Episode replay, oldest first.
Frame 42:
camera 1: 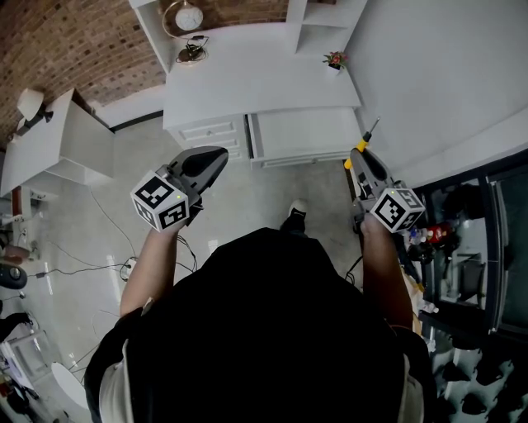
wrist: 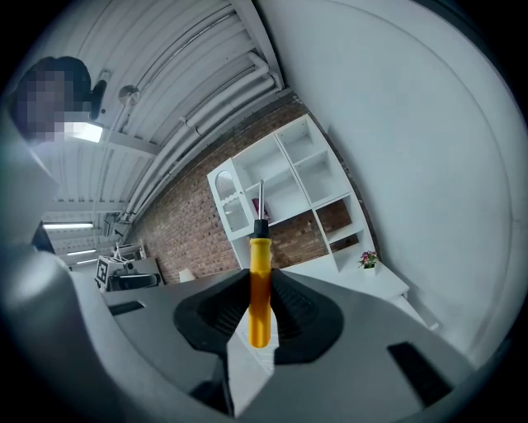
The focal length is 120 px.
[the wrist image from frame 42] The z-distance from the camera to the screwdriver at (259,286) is 10cm.
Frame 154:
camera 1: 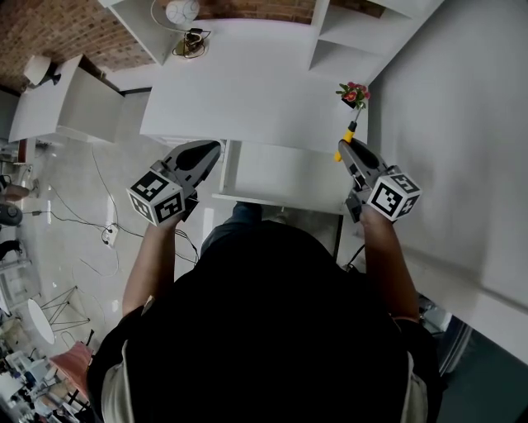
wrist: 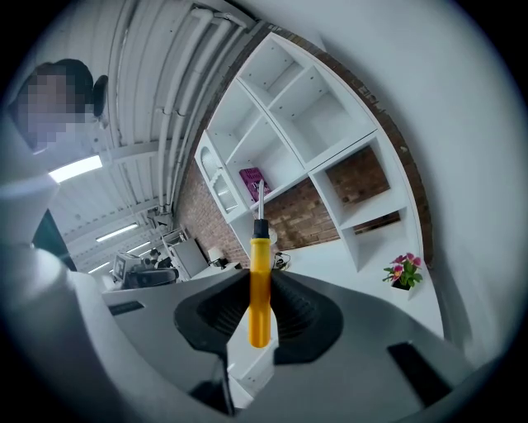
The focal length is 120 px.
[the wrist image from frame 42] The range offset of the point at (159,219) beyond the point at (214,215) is 45cm.
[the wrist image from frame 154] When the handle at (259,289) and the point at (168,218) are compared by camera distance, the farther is the point at (168,218).
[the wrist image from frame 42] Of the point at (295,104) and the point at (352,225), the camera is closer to the point at (352,225).
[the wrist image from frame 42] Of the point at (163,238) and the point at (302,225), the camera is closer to the point at (302,225).
